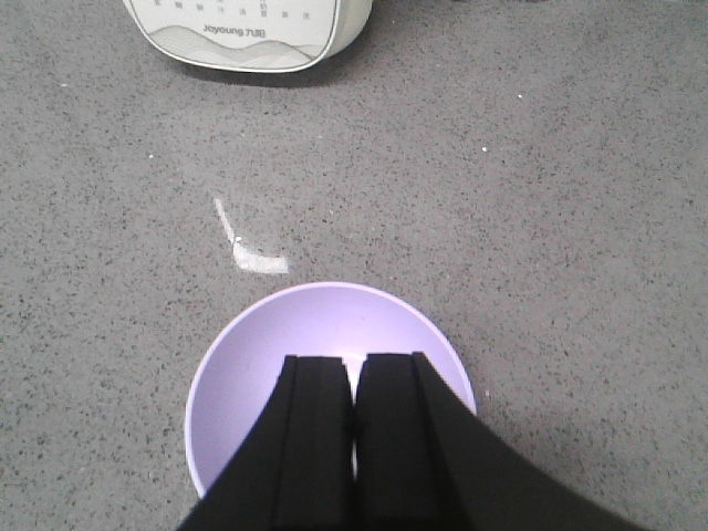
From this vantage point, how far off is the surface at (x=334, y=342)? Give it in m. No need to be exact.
The camera is 0.30 m from the surface at (x=334, y=342).
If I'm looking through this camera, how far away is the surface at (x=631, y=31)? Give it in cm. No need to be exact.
53 cm or so.
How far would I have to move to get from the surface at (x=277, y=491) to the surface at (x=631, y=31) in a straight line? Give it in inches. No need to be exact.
They're about 23 in apart.
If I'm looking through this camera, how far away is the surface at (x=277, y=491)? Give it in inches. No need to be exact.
3 in.
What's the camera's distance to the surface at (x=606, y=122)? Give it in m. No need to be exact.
0.46 m from the camera.
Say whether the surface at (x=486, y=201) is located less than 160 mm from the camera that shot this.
No
